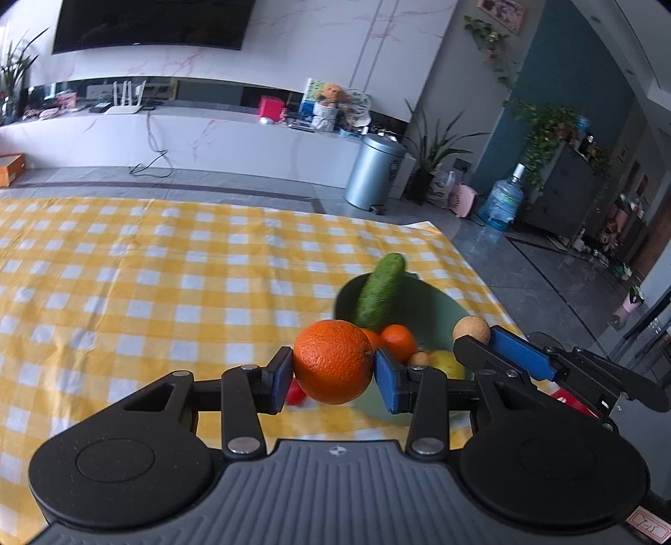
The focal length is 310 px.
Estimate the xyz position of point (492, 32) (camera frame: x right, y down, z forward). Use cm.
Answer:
(113.0, -180.2, 151.5)

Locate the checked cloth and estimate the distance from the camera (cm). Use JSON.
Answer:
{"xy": [167, 285], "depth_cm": 36.6}

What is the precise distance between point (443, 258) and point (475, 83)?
1.999 m

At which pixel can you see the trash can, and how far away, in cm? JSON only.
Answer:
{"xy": [375, 172], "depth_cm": 160.1}

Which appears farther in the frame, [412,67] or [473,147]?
[473,147]

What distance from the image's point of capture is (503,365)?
0.480 ft

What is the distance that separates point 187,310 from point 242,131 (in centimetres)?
143.6

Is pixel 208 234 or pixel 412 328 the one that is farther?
pixel 208 234

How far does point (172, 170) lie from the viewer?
4.776 feet

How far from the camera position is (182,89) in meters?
1.423

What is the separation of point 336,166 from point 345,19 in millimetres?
954

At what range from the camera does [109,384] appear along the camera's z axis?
239mm

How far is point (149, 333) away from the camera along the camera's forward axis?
303 millimetres

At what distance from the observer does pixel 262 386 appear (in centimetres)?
10.3

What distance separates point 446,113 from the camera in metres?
1.950

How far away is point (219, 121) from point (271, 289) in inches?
54.93

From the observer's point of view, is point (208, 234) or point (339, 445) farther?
point (208, 234)

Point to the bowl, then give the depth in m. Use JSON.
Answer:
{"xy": [436, 302], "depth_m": 0.401}

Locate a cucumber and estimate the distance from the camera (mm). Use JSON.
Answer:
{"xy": [380, 291], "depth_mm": 342}

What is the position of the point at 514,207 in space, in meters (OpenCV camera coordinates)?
(1.446, -0.591, 2.214)

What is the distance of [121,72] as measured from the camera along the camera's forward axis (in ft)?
3.850
